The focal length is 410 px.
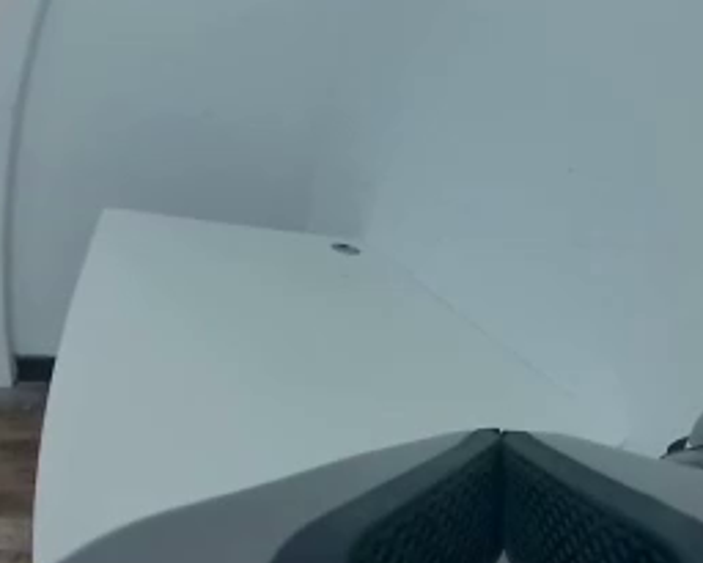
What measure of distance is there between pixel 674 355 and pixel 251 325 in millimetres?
552

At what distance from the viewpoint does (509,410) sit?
498 millimetres

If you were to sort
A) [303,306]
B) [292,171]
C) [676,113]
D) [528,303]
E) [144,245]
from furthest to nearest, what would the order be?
[292,171] → [144,245] → [303,306] → [528,303] → [676,113]

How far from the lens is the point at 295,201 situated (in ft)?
4.96

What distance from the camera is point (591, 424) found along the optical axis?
48.4 centimetres

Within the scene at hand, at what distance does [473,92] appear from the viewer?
2.505 ft

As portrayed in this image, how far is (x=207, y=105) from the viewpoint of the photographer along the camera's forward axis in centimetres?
126.8

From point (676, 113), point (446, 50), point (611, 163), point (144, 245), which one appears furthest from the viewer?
point (446, 50)

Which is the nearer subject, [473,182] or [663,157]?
[663,157]

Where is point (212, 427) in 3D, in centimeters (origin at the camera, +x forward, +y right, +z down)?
(40.0, -13.2, 13.4)

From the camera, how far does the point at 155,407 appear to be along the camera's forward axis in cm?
40.4

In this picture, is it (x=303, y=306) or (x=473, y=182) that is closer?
(x=303, y=306)

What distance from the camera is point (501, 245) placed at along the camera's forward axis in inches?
26.79

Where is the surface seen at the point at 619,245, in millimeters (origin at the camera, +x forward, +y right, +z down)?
(475, 354, -43)

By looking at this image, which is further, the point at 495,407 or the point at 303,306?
the point at 303,306

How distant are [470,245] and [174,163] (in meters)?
1.00

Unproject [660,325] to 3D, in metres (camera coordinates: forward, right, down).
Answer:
(0.421, 0.376, 0.067)

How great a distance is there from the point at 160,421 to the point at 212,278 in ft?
1.10

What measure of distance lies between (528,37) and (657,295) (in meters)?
0.53

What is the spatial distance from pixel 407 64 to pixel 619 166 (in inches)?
28.10

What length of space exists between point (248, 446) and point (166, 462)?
0.07 meters

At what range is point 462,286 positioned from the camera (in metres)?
0.77

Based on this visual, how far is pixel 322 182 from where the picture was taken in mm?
1422
